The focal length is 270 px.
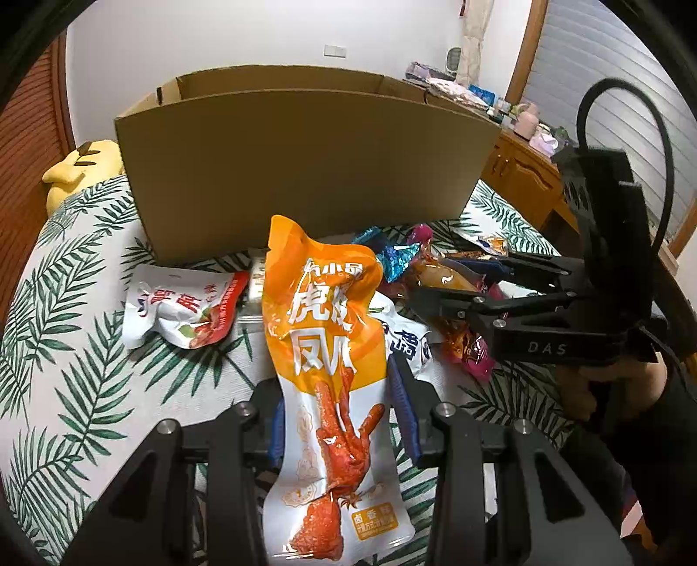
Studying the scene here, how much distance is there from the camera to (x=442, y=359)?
0.549ft

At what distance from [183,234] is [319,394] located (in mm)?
142

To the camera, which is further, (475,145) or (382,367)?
(475,145)

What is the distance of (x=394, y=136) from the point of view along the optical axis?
166mm

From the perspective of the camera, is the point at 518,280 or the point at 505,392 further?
the point at 518,280

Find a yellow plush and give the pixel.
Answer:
(83, 169)

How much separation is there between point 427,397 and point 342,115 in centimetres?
15.7

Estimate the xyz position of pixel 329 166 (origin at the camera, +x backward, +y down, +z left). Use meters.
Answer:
(-0.168, -0.083, 0.012)

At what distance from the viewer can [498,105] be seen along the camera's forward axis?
1.310 meters

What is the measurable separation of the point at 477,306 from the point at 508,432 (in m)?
0.082

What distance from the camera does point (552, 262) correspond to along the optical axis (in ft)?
0.553

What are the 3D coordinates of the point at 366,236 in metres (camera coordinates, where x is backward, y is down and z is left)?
(-0.200, -0.040, -0.015)

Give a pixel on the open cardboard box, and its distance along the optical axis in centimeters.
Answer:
[305, 165], 15.9 centimeters

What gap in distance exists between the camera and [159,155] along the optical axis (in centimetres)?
10.8

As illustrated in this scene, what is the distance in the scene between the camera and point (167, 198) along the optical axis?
0.132 metres

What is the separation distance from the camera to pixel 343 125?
5.71 inches

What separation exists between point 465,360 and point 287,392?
119 millimetres

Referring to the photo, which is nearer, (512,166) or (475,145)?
(475,145)

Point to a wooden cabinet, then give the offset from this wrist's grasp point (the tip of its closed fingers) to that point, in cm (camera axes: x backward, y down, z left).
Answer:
(523, 178), offset (-95.6, -61.4, -92.2)

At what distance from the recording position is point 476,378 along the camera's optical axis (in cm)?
16.2
